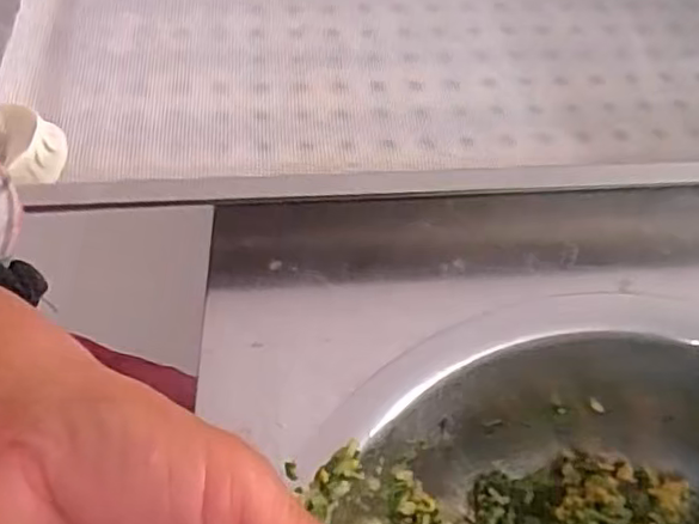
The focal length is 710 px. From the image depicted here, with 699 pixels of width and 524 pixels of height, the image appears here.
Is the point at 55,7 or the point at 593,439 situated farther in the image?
the point at 55,7

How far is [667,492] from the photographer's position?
302mm

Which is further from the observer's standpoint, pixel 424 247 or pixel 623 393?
pixel 424 247

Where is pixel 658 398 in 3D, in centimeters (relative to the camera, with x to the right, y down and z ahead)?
(12.5, 5.5, 29.3)

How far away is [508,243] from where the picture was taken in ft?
1.32

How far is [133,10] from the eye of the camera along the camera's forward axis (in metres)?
0.45

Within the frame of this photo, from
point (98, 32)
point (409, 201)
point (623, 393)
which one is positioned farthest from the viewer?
point (98, 32)

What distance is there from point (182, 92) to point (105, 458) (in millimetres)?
298

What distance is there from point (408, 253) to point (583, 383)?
14.3 centimetres

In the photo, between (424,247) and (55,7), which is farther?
(55,7)

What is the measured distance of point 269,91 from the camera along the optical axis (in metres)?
0.42

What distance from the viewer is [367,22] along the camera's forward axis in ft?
1.52

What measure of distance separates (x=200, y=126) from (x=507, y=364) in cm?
23.1

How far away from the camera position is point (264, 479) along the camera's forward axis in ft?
0.53

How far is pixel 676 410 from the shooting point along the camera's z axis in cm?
29.4

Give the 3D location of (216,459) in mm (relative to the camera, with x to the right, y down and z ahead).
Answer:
(-29, 43, 161)

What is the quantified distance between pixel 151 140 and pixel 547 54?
0.853ft

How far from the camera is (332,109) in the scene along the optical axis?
0.42 meters

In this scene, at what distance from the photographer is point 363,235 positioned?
403 millimetres

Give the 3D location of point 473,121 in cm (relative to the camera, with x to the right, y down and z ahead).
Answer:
(7.5, -8.6, 42.6)

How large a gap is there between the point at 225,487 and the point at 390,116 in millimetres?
301

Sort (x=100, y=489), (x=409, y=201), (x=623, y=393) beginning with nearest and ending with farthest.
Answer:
(x=100, y=489), (x=623, y=393), (x=409, y=201)

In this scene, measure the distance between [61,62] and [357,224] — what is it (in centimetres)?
20.5
